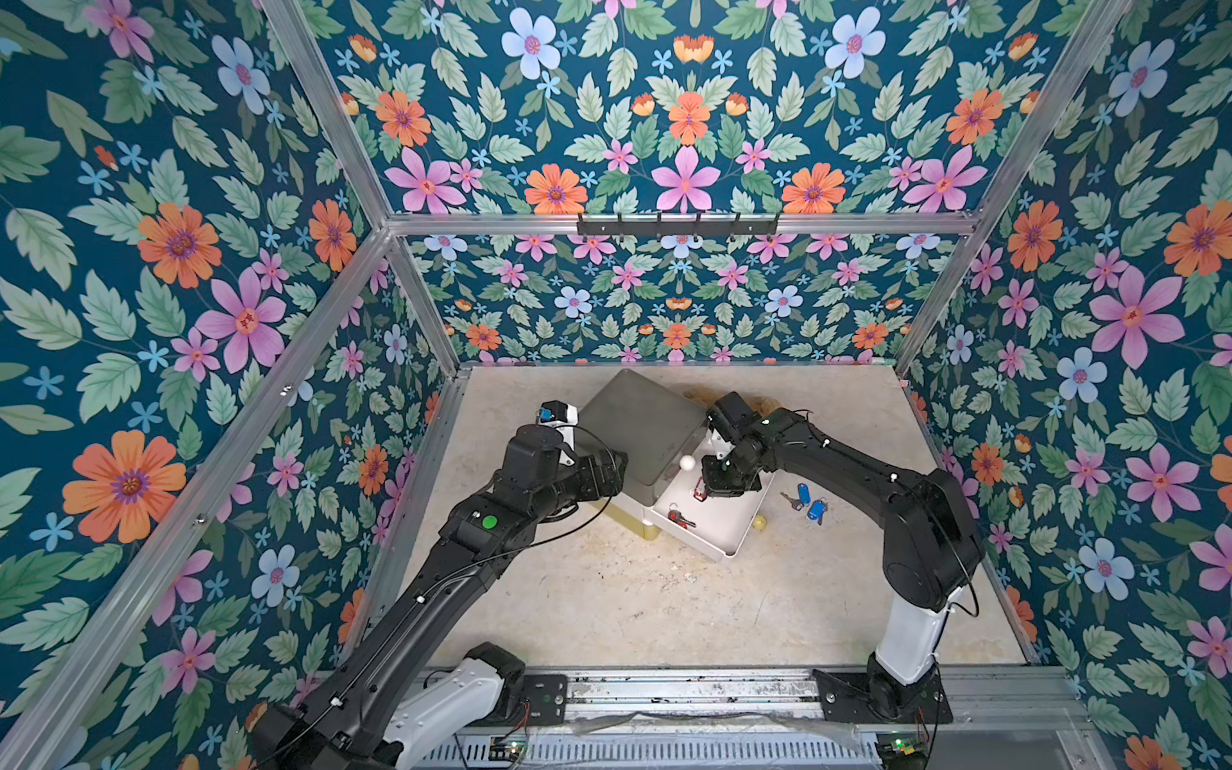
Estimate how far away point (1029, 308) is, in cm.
85.4
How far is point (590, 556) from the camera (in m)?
0.916
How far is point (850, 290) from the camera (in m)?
1.104
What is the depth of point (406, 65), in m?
0.756
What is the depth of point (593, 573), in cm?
89.1
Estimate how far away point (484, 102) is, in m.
0.791
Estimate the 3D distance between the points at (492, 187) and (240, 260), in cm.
42.9
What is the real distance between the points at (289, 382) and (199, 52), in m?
0.420
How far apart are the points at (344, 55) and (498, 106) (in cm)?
23.8
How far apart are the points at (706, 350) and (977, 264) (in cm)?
61.8
